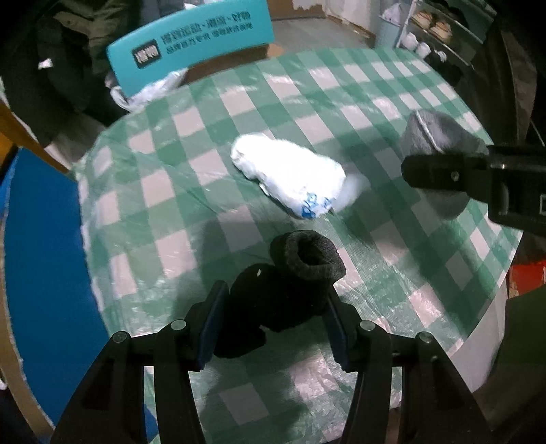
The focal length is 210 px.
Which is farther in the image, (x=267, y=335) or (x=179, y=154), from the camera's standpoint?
(x=179, y=154)

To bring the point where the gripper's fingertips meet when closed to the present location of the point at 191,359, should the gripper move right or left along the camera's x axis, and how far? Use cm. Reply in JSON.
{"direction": "left", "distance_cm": 2.8}

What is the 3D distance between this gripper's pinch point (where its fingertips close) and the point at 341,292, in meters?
0.065

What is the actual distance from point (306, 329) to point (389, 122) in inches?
9.87

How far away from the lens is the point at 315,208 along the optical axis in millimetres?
156

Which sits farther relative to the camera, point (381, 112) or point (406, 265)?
point (381, 112)

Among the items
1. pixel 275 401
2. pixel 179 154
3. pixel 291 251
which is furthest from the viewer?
pixel 179 154

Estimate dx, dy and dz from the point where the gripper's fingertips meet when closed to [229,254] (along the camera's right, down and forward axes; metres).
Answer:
(-0.034, -0.015, 0.035)

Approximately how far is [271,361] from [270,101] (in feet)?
0.836

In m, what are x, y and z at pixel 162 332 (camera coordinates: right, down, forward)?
(-0.043, 0.040, 0.066)

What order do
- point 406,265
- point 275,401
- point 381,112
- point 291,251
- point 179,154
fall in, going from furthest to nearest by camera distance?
point 381,112, point 179,154, point 406,265, point 275,401, point 291,251

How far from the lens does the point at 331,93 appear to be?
0.212 m

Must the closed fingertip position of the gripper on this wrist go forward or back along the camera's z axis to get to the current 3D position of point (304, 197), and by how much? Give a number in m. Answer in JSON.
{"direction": "forward", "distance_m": 0.020}

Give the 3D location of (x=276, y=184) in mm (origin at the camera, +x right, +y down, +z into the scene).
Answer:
(3, -33, 150)

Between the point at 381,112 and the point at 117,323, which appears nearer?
the point at 117,323

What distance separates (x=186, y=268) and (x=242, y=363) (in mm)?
88

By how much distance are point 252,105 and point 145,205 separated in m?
0.154

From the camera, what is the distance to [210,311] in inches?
3.28

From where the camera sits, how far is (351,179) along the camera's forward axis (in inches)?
6.43

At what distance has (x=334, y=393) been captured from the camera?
0.125 meters

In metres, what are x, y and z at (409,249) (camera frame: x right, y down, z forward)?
(0.130, 0.018, 0.166)

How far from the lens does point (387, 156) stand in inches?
7.75

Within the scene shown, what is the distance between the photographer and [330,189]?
0.491ft

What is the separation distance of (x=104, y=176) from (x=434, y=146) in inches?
10.98

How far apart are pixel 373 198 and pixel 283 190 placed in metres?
0.095

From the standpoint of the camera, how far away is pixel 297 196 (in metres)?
0.150

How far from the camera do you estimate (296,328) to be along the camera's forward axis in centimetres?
14.8
